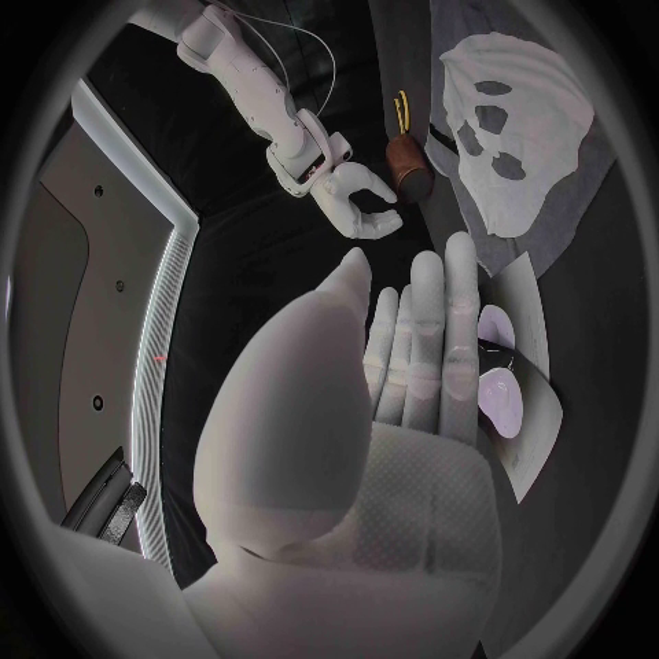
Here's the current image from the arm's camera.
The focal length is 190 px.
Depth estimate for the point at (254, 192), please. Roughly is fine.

The distance between the lens and the point at (254, 192) is 1114 millimetres.

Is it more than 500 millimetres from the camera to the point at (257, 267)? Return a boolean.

true

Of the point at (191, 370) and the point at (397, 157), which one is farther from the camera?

Comparing how far the point at (397, 157) and the point at (191, 370) are from the camera, the farther is the point at (191, 370).

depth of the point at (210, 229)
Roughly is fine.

The range from the camera to the point at (210, 229) is 1203 millimetres.

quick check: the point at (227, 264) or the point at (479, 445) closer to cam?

Looking at the point at (227, 264) and the point at (479, 445), what sits nearer the lens is the point at (479, 445).

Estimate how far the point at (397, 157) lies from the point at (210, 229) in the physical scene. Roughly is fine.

The real-world distance between the point at (210, 229) and the point at (397, 157) is approximately 1439 millimetres.

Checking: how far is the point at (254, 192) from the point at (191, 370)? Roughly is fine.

Taking depth into account, the point at (254, 192) and the point at (191, 370) are 1048 millimetres apart.

